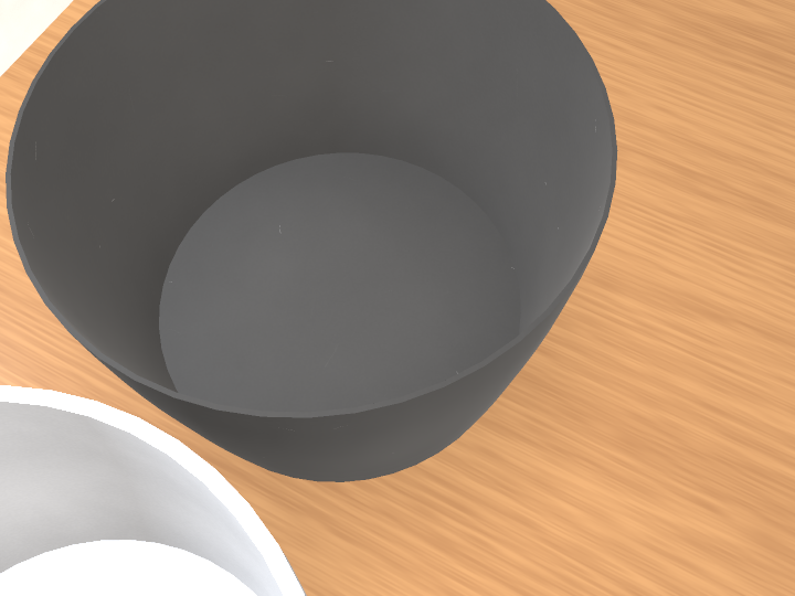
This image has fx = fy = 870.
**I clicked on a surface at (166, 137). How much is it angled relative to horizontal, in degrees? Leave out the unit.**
81

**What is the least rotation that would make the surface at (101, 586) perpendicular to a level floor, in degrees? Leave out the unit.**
90

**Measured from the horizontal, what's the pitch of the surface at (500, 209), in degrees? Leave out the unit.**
80

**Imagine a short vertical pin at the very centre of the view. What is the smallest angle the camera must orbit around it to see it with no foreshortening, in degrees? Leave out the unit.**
63

